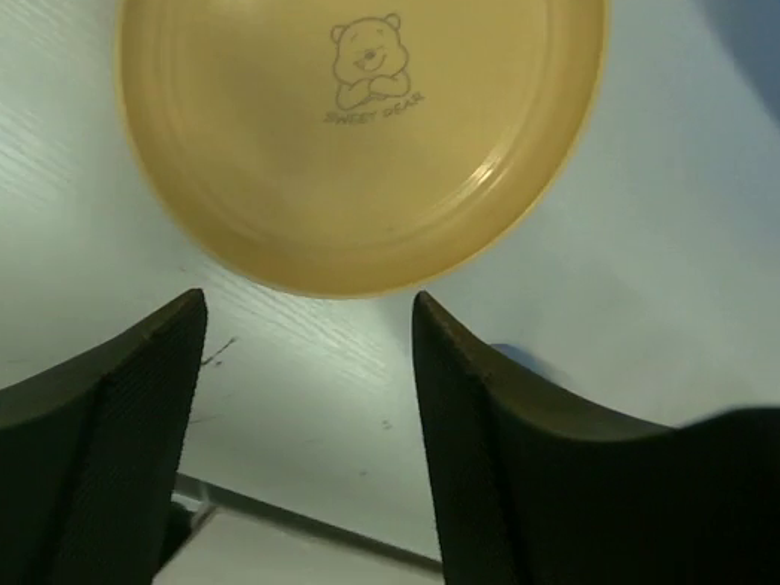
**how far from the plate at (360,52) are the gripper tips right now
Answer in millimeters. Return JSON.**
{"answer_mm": 132}

